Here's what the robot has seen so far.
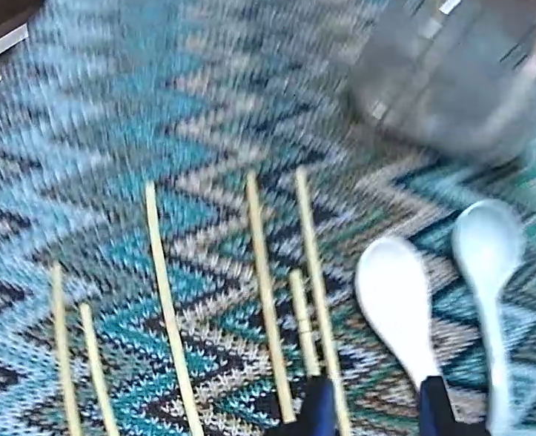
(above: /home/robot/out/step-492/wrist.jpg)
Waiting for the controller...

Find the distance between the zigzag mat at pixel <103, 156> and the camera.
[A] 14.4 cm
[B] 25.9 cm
[B] 25.9 cm

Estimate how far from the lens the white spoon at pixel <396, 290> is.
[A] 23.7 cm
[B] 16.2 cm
[A] 23.7 cm

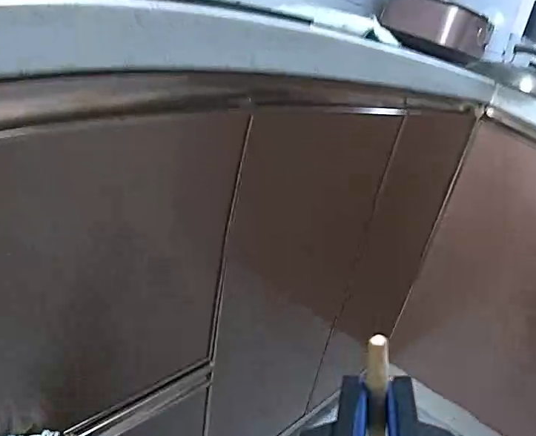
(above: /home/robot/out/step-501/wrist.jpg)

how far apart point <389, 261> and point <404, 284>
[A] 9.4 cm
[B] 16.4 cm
[B] 16.4 cm

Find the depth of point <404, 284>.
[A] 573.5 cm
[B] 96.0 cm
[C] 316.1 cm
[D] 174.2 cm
[B] 96.0 cm

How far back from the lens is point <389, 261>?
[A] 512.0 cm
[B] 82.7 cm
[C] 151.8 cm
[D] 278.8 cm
[B] 82.7 cm

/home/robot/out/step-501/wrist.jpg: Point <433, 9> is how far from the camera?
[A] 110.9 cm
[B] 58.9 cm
[A] 110.9 cm

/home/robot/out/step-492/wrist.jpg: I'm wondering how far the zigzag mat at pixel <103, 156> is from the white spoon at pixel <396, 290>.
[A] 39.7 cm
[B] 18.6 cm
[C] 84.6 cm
[B] 18.6 cm

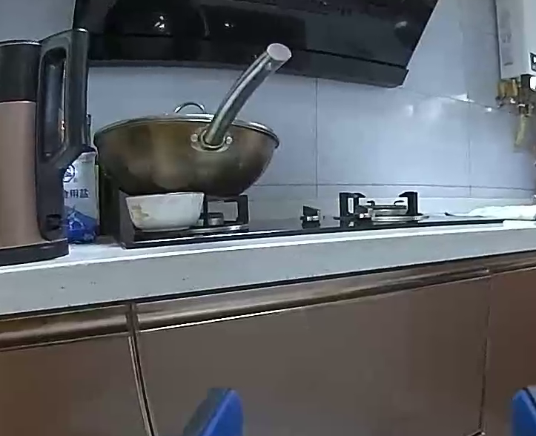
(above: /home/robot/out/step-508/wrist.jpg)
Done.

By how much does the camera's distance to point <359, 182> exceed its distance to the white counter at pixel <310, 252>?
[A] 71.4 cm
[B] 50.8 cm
[A] 71.4 cm

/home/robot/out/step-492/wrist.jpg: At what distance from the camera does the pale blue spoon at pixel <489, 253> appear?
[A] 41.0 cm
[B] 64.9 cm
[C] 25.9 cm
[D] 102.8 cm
[C] 25.9 cm

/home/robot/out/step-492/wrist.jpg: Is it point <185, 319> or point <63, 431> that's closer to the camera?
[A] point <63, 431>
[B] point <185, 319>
[A] point <63, 431>

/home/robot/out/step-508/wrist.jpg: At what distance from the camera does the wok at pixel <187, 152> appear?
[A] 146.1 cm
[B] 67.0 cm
[B] 67.0 cm

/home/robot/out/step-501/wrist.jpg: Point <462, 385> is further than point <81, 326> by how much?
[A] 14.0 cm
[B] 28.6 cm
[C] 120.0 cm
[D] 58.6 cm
[D] 58.6 cm

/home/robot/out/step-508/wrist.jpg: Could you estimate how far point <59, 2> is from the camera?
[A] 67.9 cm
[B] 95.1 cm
[B] 95.1 cm

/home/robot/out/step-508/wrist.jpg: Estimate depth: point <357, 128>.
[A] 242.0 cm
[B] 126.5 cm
[B] 126.5 cm

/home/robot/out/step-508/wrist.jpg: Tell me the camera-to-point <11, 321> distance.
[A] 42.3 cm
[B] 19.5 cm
[A] 42.3 cm

